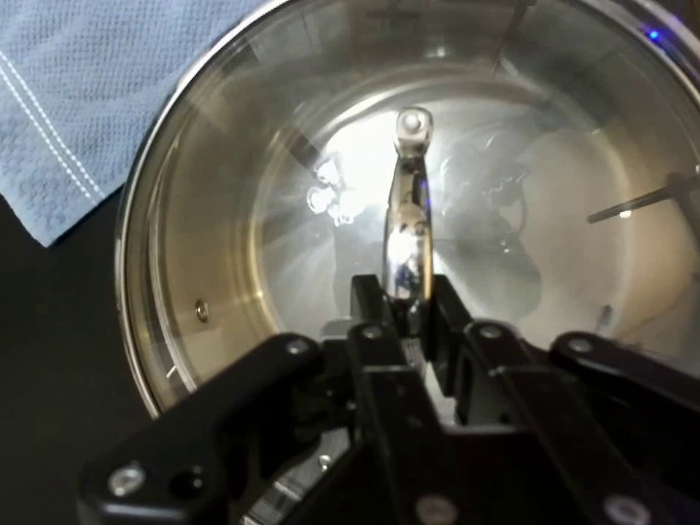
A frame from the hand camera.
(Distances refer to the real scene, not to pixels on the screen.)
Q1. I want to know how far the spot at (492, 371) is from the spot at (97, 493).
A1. About 0.076 meters.

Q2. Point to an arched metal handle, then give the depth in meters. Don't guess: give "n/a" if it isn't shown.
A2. (409, 211), 0.165 meters

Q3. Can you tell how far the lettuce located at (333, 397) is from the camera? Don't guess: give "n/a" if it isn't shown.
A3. n/a

